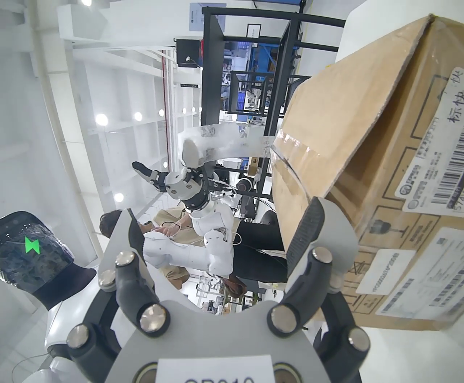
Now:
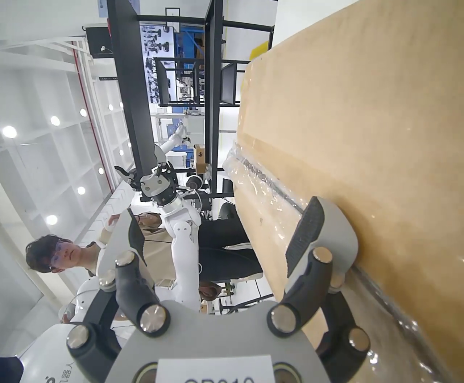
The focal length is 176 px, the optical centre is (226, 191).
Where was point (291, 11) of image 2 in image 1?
[354, 39]
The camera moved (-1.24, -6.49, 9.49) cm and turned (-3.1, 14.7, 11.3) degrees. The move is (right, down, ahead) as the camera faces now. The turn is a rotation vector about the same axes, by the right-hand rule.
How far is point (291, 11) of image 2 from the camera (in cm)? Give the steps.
Same point in image 1: (354, 39)
Lens distortion: too large to triangulate
Depth ≈ 38.7 cm
